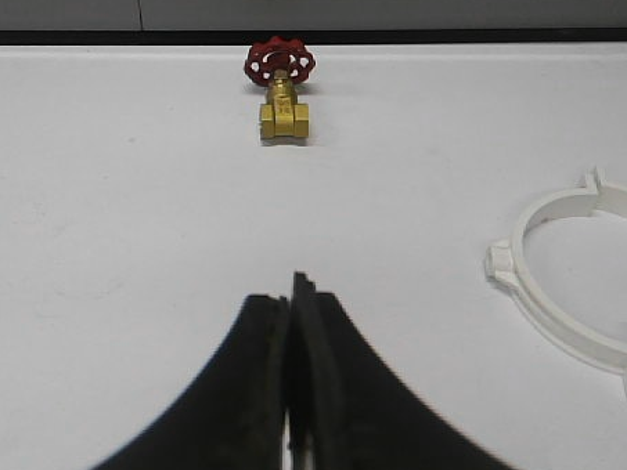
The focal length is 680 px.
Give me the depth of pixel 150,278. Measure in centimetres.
39.2 centimetres.
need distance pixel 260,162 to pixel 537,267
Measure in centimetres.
18.9 centimetres.
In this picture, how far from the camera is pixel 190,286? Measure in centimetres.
39.1 centimetres.
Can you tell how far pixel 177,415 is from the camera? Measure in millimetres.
80 millimetres.
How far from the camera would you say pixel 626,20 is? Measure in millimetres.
583 millimetres.
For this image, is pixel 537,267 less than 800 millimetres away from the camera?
Yes.
